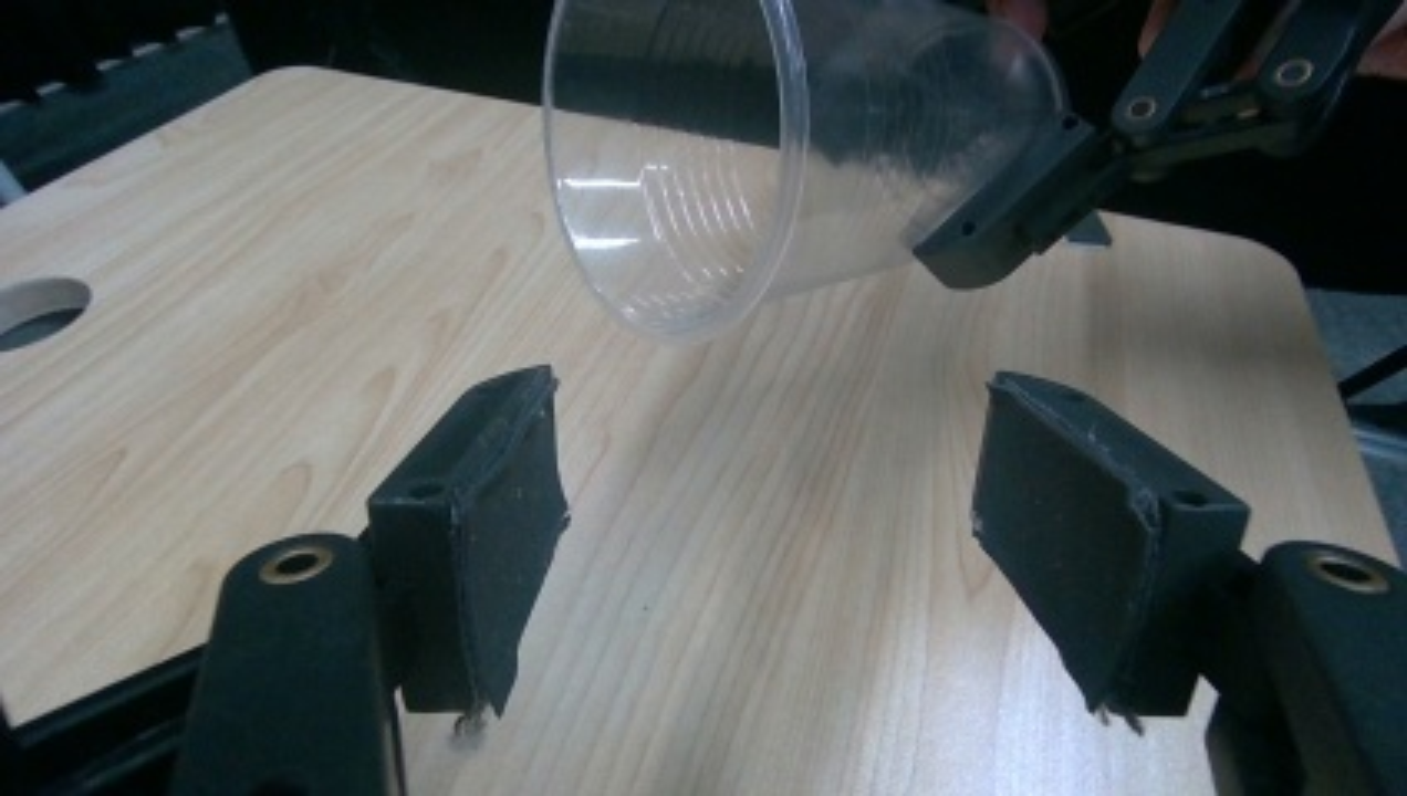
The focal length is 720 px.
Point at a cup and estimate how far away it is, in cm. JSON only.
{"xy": [721, 174], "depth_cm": 15.0}
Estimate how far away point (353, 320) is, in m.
0.30
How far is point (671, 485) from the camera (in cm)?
24.3
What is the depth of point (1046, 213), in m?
0.15
